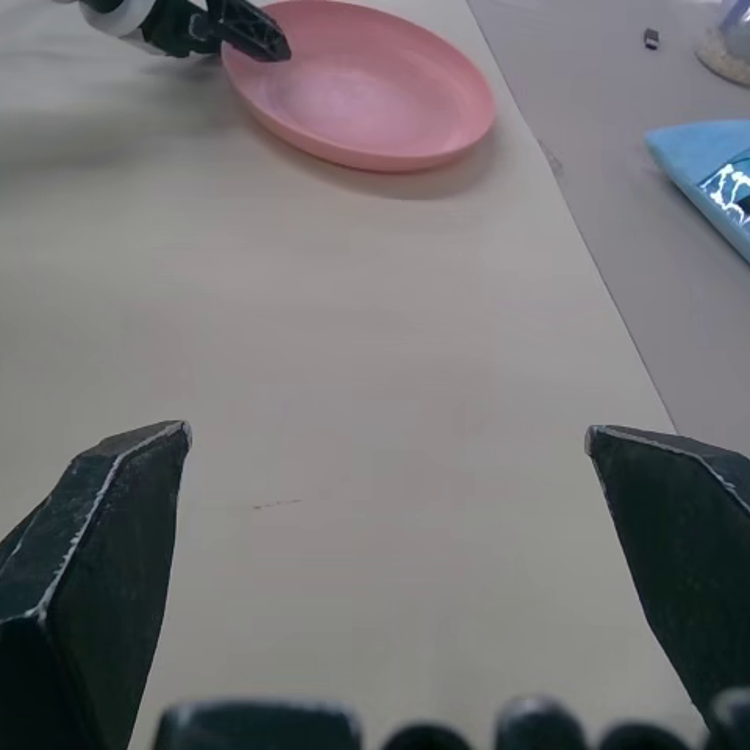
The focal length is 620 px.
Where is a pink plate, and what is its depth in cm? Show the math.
Location: (377, 94)
Edge pixels: (223, 48), (489, 124)
Apparent size = √((489 - 223)² + (124 - 48)²) = 277 px
Actual size ≈ 20.3 cm
Depth = focal length · actual size / apparent size = 620 · 20.3 / 277 = 45.4 cm
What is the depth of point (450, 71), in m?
0.492
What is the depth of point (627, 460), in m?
0.090
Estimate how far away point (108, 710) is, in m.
0.066
